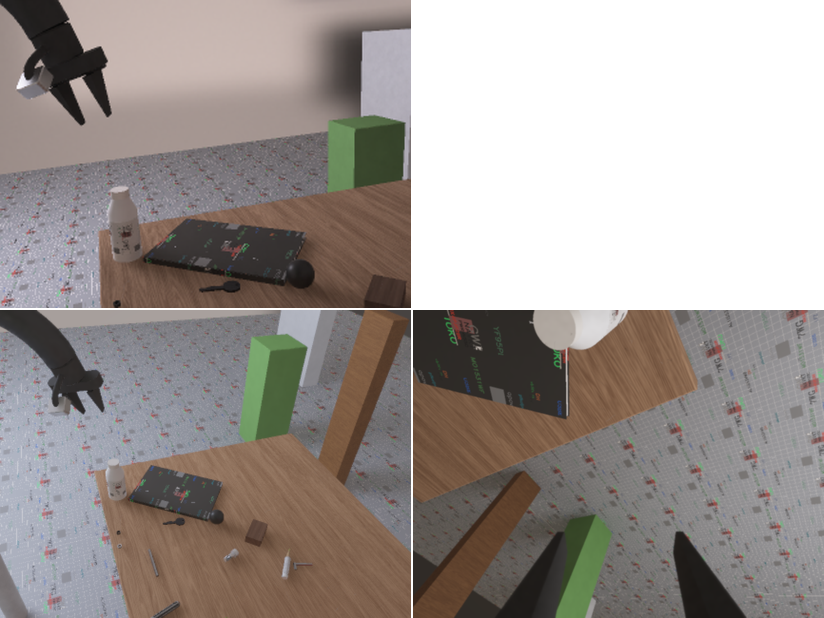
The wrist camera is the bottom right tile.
Follow the gripper's pointing line: does it get within 41 mm of the bottle @ (575, 326)?
no

Tell me whether the book @ (491, 358) is left or right of the end effector.
left

find the forward offset of the bottle @ (575, 326) from the fingertips along the gripper's axis
No need to be exact.
about 91 mm

